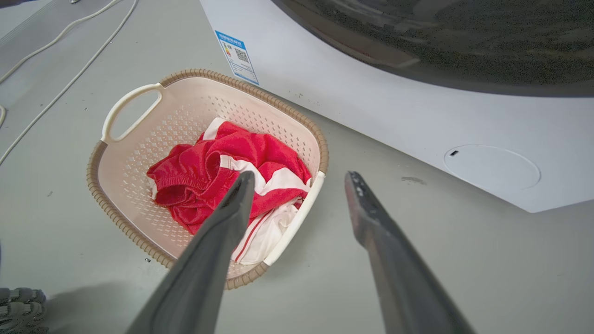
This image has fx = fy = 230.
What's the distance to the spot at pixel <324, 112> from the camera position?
Roughly 45.4 centimeters from the viewpoint.
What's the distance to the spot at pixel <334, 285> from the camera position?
Roughly 36.5 centimeters from the viewpoint.
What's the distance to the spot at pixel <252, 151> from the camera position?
Roughly 39.6 centimeters from the viewpoint.
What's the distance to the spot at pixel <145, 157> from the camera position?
Roughly 41.3 centimeters from the viewpoint.
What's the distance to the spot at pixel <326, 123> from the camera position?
Roughly 48.4 centimeters from the viewpoint.
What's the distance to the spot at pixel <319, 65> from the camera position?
Roughly 35.0 centimeters from the viewpoint.
